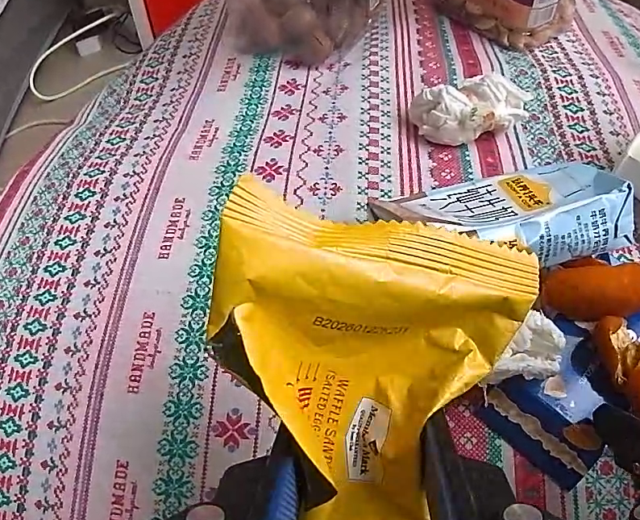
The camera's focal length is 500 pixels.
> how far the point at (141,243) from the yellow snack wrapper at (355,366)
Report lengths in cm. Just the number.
18.0
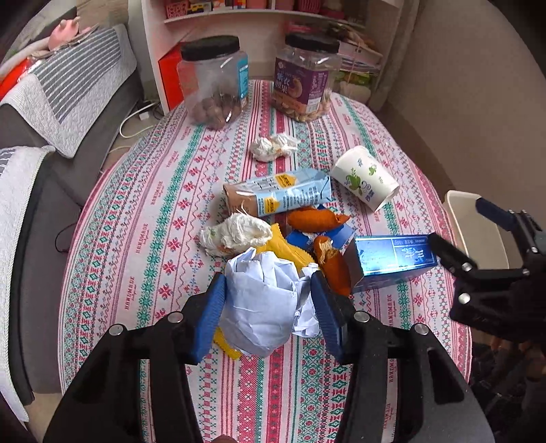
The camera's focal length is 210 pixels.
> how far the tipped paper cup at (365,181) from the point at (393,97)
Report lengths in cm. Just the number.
95.1
